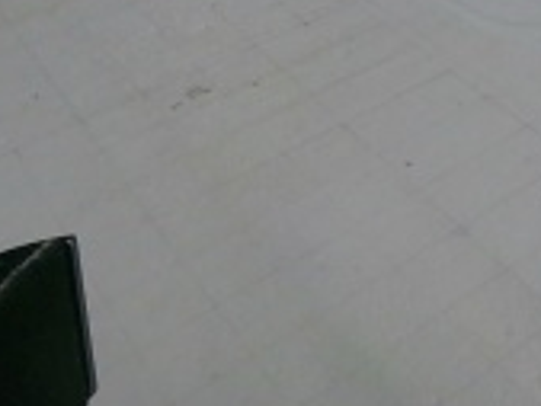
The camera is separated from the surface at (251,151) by 9.0 inches.
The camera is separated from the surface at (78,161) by 9.3 inches.
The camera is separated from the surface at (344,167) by 8.7 inches.
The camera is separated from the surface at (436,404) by 6.4 inches.
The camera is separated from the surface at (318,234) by 8.0 inches.
